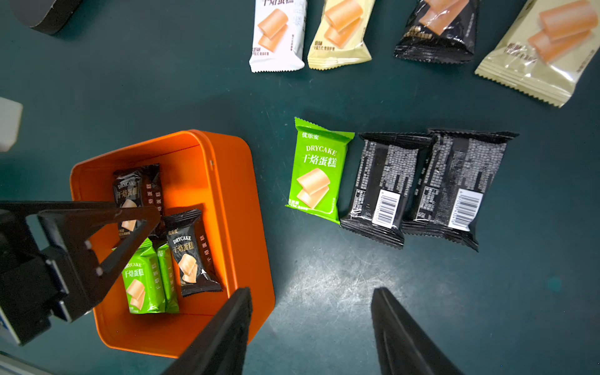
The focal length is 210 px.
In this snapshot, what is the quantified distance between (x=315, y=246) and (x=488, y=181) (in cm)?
14.1

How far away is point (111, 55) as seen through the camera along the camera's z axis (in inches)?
11.20

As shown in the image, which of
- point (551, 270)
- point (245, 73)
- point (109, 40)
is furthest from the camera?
point (109, 40)

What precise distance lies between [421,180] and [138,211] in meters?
0.238

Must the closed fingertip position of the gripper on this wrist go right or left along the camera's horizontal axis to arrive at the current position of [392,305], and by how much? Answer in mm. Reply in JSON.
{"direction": "right", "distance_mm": 34}

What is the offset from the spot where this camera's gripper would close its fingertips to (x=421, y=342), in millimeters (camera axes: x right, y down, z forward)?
(36, -5, -31)

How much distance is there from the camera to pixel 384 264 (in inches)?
7.26

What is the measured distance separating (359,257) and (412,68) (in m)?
0.154

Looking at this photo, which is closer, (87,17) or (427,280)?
(427,280)

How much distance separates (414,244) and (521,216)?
7.5cm

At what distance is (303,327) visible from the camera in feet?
0.699

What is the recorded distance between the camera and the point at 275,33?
0.618 feet

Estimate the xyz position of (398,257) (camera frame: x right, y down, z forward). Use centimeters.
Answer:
(8.3, 5.8, 18.0)

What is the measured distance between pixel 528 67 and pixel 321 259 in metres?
0.202

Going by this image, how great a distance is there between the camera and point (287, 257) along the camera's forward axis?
0.700 ft

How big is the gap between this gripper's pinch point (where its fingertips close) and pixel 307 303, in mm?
129

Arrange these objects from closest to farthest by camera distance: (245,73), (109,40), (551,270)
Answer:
(551,270)
(245,73)
(109,40)

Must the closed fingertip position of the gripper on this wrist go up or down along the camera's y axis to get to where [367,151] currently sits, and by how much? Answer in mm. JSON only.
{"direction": "up", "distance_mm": 75}

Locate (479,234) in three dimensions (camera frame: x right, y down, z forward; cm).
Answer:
(13.7, 3.6, 16.2)

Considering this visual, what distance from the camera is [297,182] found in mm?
188

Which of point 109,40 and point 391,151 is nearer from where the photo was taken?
point 391,151

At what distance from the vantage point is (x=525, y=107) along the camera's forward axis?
14.8cm

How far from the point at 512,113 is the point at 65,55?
0.548 meters

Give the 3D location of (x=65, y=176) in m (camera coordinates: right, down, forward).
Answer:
(-0.373, -0.013, 0.329)

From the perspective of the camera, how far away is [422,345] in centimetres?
6.3

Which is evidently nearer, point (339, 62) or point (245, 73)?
point (339, 62)

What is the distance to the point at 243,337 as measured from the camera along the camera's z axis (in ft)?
0.279
